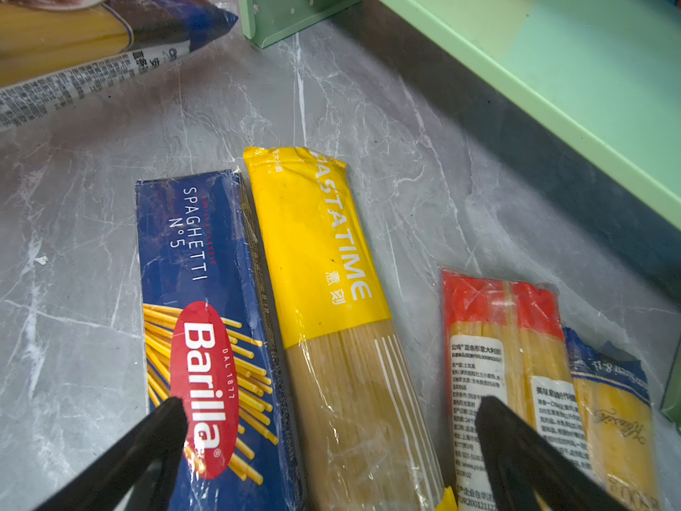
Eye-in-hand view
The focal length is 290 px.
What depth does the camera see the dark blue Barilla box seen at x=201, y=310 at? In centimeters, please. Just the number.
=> 16.9
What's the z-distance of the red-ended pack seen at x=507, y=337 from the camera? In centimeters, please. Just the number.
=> 20.3
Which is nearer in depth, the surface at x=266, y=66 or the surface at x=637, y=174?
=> surface at x=637, y=174
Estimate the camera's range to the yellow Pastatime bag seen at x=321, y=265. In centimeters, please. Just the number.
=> 20.1
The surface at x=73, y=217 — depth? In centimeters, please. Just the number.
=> 21.4
